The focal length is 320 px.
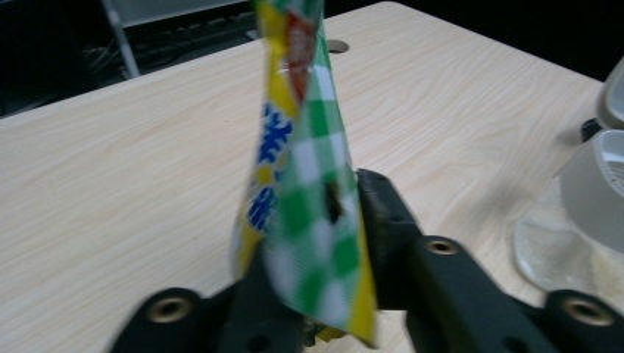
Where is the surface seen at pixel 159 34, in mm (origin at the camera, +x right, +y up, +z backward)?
(-928, 865, -1931)

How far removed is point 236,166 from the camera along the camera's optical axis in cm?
30.9

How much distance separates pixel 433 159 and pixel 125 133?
1.059ft

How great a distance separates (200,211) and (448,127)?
0.286m

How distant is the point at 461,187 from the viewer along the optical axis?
30.8 centimetres

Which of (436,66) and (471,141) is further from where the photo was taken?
(436,66)

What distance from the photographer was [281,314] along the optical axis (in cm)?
5.6

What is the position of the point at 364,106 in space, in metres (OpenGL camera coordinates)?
(0.063, 0.085, -0.389)

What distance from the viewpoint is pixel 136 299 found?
0.717ft

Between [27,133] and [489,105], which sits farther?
[489,105]

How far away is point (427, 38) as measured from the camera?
0.531m

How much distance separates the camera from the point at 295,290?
0.199ft

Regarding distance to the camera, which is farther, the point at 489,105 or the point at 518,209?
the point at 489,105

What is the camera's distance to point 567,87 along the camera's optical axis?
0.451 m

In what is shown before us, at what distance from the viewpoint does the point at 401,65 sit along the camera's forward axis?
46.5 centimetres

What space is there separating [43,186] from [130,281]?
137 millimetres

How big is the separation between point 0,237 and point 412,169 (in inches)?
13.87

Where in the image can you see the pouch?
[309,214]
